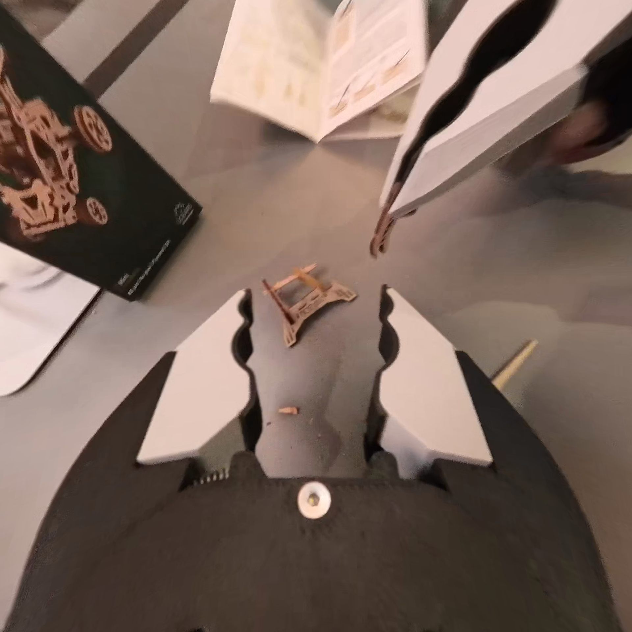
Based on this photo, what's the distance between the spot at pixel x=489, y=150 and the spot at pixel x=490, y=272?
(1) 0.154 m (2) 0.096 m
2

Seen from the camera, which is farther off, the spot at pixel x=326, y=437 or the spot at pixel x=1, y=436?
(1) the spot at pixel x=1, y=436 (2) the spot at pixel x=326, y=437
1

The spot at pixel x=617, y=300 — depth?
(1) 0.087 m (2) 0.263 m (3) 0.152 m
3

